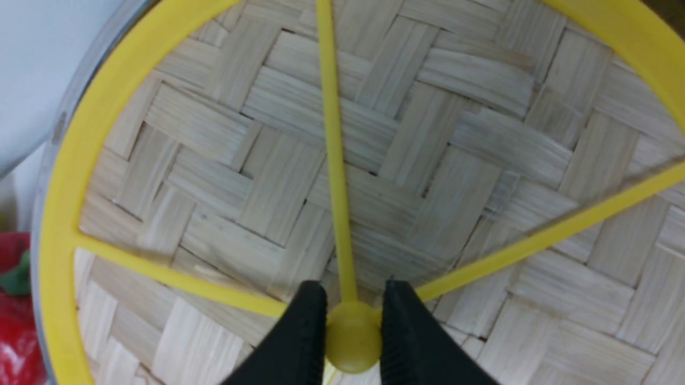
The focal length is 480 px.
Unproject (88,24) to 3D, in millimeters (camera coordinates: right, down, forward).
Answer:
(-98, -67, 186)

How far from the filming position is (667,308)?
0.109 metres

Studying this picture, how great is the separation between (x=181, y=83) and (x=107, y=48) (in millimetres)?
22

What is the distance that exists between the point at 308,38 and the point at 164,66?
0.135 feet

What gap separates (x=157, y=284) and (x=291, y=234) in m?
0.041

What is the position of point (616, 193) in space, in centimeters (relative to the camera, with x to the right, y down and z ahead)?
(6.2, -0.1, 11.1)

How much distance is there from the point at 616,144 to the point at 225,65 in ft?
0.321

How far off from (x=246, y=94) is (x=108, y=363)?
8.5 cm

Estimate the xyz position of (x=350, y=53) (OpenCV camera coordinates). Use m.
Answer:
(0.002, -0.036, 0.120)

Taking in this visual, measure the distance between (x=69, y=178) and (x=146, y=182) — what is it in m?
0.023

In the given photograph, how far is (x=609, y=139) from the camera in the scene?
113 millimetres

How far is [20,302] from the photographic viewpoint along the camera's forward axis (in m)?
0.206

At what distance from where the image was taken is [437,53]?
0.115 meters

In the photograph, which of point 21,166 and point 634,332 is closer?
point 634,332

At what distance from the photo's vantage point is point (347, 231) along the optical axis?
0.114m

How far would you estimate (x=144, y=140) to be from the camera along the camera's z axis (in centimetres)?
13.1

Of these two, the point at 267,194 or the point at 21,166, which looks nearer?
the point at 267,194

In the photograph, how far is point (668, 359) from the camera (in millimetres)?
110

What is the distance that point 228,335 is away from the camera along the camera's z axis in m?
0.124

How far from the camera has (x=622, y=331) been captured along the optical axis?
111 millimetres

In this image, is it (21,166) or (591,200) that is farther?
(21,166)
